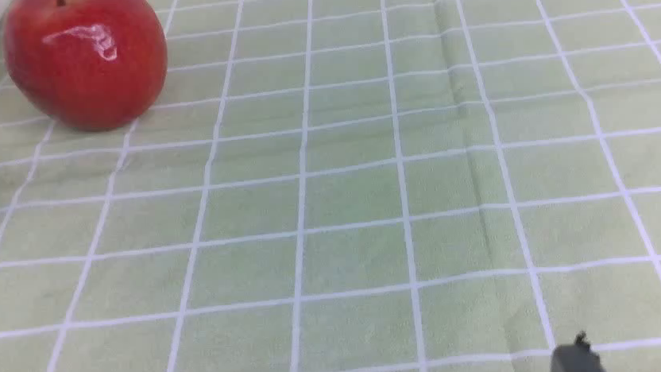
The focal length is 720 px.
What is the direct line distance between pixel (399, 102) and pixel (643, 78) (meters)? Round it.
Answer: 0.13
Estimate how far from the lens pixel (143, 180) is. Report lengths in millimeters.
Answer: 371
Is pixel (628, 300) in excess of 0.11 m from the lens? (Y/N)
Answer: Y.
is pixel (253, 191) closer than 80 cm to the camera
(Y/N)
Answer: Y.
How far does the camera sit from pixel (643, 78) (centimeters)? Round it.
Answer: 37
